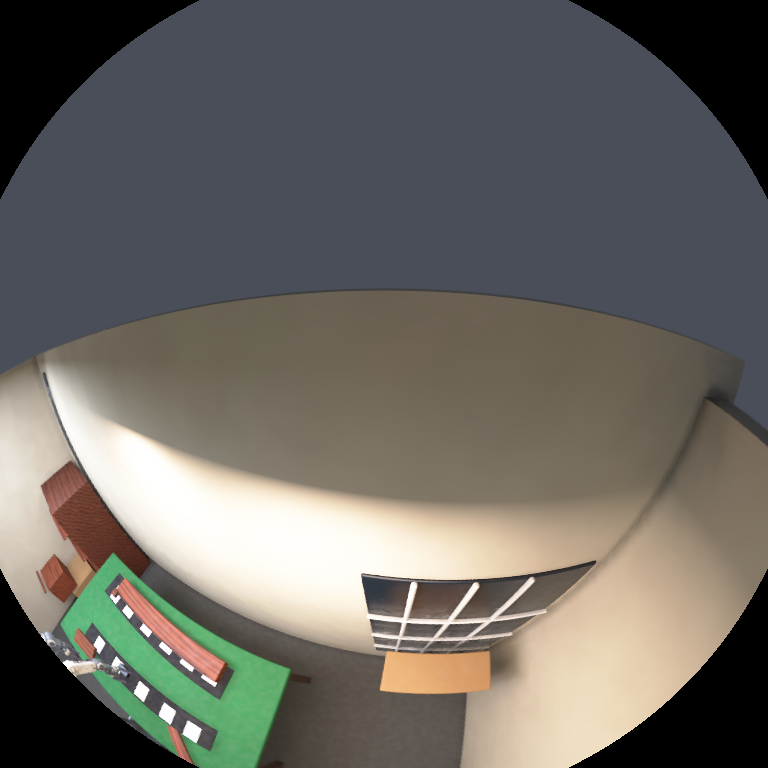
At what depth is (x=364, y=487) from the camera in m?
0.37

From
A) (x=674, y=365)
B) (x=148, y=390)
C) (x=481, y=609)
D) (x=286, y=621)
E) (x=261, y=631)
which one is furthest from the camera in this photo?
(x=261, y=631)

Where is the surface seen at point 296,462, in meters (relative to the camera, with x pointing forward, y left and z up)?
(0.375, 0.138, -0.123)

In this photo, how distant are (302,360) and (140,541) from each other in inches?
106.26

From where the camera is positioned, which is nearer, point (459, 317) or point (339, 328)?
point (459, 317)

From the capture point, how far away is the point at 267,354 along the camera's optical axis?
0.31m

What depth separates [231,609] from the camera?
1310 millimetres

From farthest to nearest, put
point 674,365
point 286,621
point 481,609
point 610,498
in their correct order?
point 286,621 → point 481,609 → point 610,498 → point 674,365

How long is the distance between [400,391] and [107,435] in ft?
3.62

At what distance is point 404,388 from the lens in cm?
30.1

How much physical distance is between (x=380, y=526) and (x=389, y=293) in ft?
1.24

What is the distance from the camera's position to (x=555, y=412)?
11.13 inches

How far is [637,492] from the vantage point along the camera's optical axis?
12.35 inches

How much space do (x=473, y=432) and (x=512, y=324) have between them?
142 millimetres

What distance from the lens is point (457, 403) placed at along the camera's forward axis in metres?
0.30

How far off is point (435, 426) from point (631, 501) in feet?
1.67

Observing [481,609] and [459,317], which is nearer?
[459,317]

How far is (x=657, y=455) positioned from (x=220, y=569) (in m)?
1.48

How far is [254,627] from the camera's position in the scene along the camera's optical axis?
1251 millimetres

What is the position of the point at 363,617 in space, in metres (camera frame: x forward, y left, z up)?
(0.675, 0.076, -0.871)

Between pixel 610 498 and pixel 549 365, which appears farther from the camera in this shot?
pixel 610 498

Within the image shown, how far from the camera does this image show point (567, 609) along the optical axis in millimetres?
468

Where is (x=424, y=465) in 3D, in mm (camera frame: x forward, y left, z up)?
(340, -56, -113)
